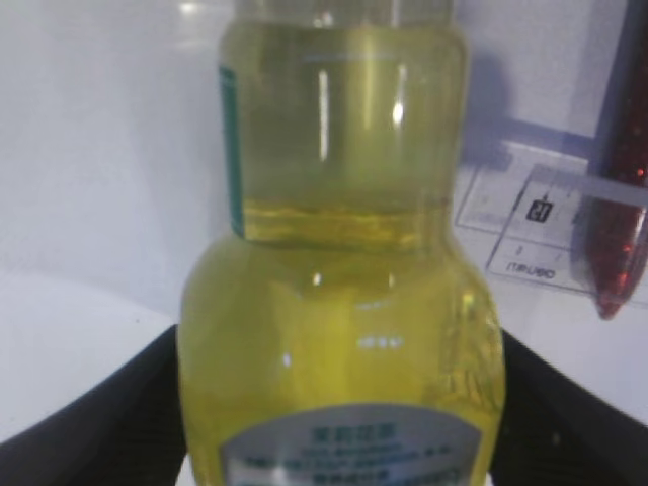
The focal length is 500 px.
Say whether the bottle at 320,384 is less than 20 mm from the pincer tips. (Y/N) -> N
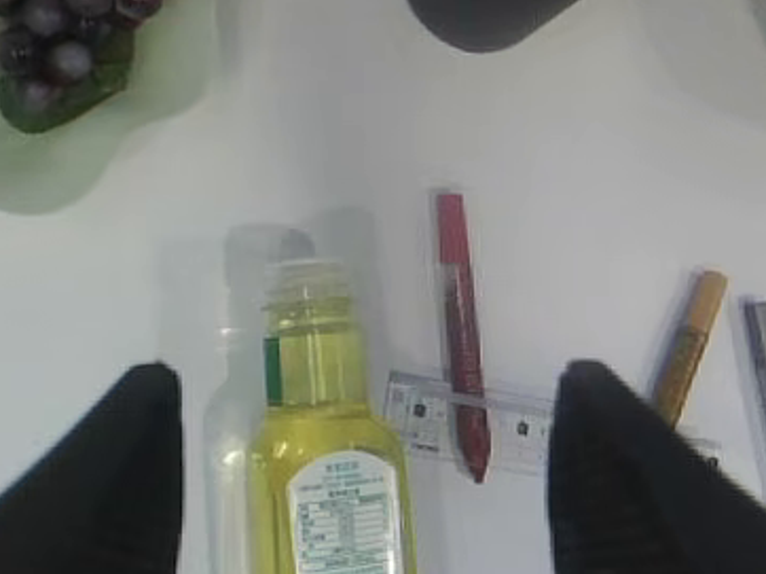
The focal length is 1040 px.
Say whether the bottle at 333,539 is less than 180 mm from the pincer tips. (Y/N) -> N
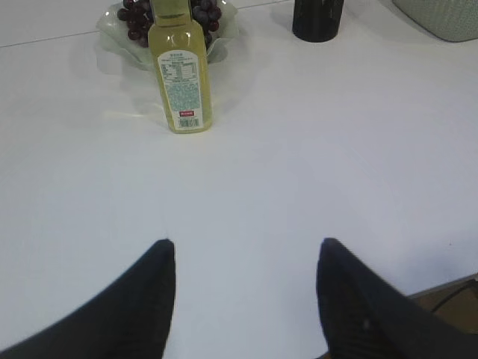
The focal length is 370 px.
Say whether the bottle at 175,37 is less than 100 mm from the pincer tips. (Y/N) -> N
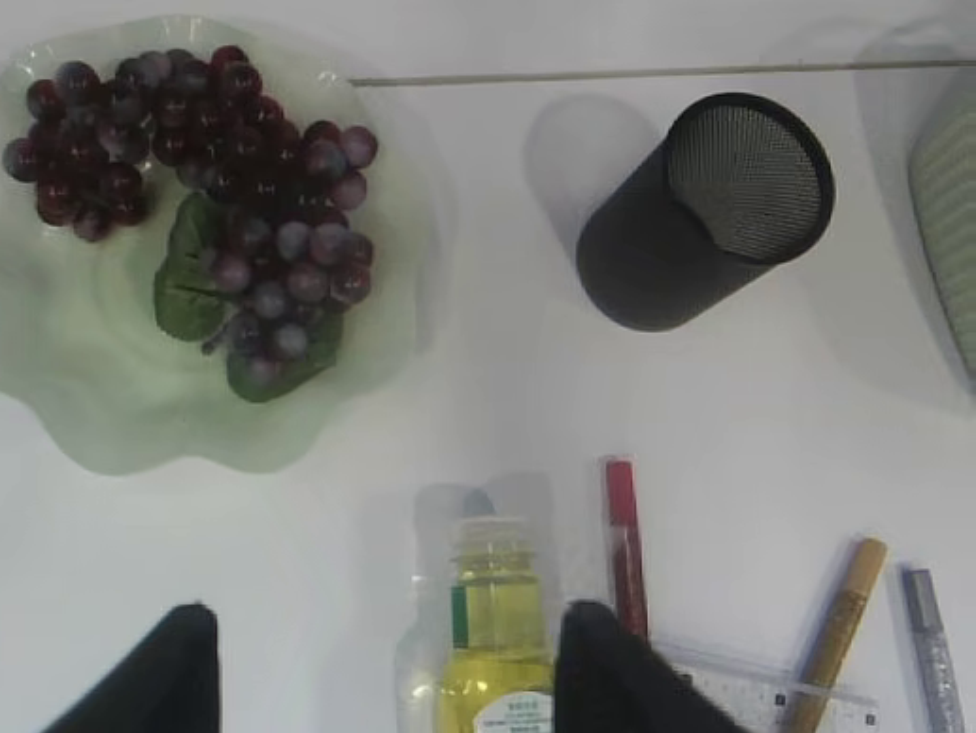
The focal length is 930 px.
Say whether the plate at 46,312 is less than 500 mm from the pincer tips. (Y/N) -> Y
